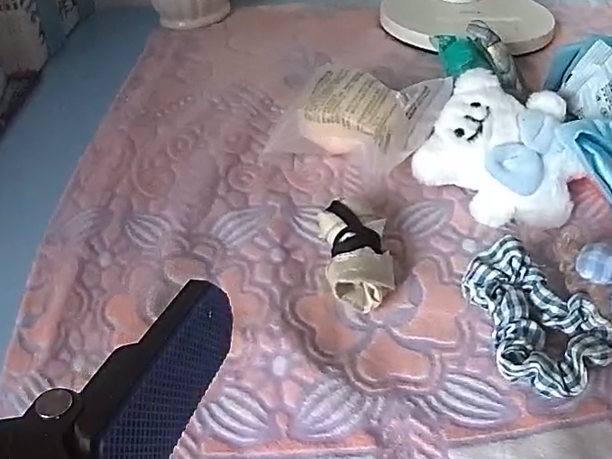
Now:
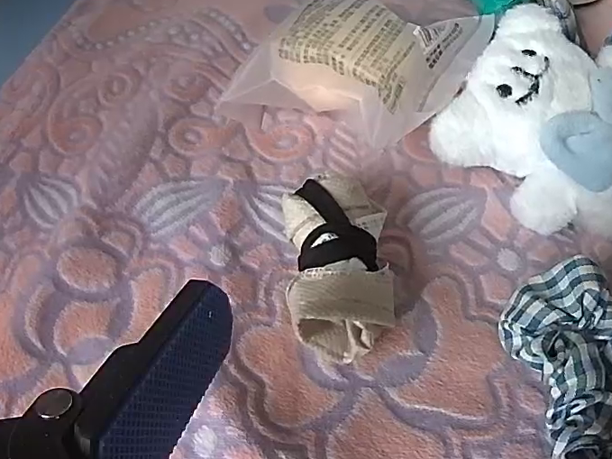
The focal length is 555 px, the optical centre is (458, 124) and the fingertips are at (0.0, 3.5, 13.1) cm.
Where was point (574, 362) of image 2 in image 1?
[507, 301]
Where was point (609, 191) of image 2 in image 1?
[535, 195]
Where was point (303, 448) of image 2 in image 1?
[341, 364]
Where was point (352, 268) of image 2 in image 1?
[366, 252]
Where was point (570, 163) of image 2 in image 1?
[506, 178]
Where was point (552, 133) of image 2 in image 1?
[492, 158]
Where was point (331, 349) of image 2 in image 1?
[355, 303]
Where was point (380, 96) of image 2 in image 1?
[376, 142]
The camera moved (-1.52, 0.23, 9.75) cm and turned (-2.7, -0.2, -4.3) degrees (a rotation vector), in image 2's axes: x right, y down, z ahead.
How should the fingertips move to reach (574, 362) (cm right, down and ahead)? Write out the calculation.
Match in image 1: (507, 301)
Lens distortion: too large to triangulate
Depth ≈ 14.0 cm
Right of the camera ≈ 3.2 cm
Down from the camera ≈ 6.5 cm
Offset = (right, down, depth) - fingertips = (3.2, 6.5, 14.0) - (0.0, 3.5, 13.1) = (3.2, 3.0, 0.9) cm
Between the fingers? no
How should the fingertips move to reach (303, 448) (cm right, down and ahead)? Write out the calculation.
Match in image 1: (341, 364)
Lens distortion: too large to triangulate
Depth ≈ 12.5 cm
Right of the camera ≈ -4.1 cm
Down from the camera ≈ 8.6 cm
Offset = (right, down, depth) - fingertips = (-4.1, 8.6, 12.5) - (0.0, 3.5, 13.1) = (-4.1, 5.1, -0.6) cm
Between the fingers? no
